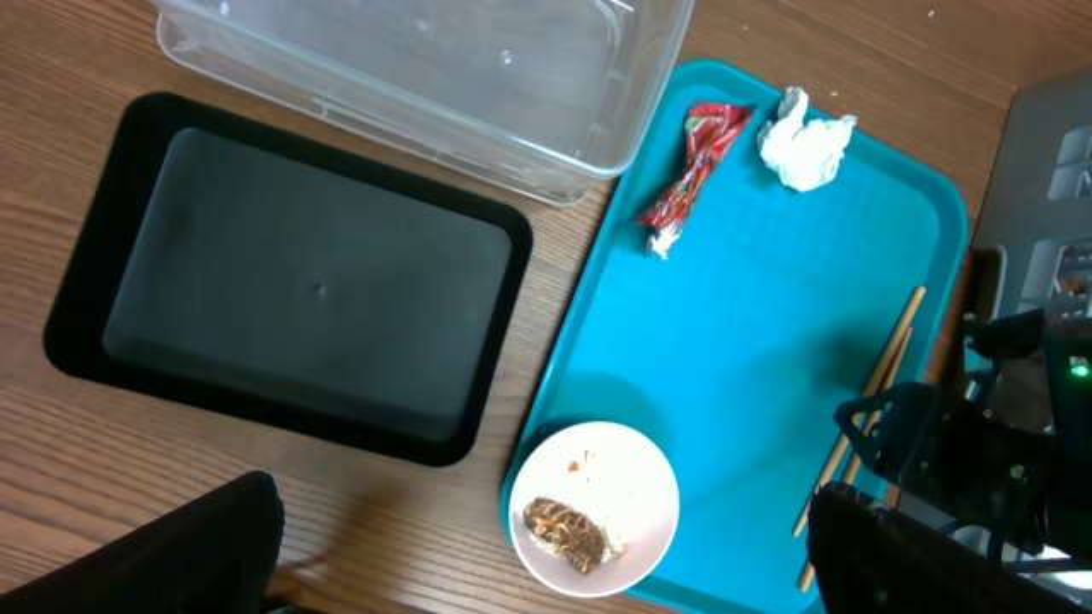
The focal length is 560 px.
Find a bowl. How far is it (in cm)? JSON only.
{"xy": [598, 468], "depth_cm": 41.1}
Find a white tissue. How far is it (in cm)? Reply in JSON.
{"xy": [802, 150], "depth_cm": 42.9}
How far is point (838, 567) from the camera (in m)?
0.09
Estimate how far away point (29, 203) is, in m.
0.36
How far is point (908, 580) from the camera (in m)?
0.07
